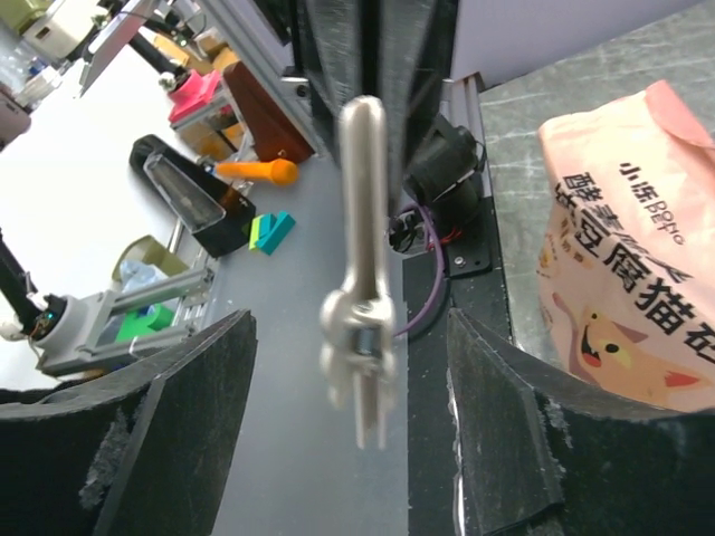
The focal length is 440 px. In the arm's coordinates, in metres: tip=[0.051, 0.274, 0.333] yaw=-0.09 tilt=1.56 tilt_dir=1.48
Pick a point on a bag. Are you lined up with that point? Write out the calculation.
Bag: at (626, 290)
Going straight down, the gripper lands at: (349, 320)
Gap right in the picture: about 0.100 m
Gap up in the picture: about 0.079 m
Picture right, in the arm's axes = (cos(yaw), sin(yaw)) = (cos(-0.09), sin(-0.09)) = (0.996, -0.090)
Picture up, in the arm's axes = (-sin(yaw), cos(yaw)) = (0.090, 0.996)
Move = gap right * picture right + gap up * picture up = 0.100 * (0.996, -0.090) + 0.079 * (0.090, 0.996) = (0.107, 0.070) m
Goal = tip + move = (0.051, 0.274) + (0.107, 0.070) = (0.158, 0.344) m
Length of the move = sqrt(0.107^2 + 0.070^2) = 0.128 m
Lined up (within 0.02 m)? 0.128 >= 0.02, so no
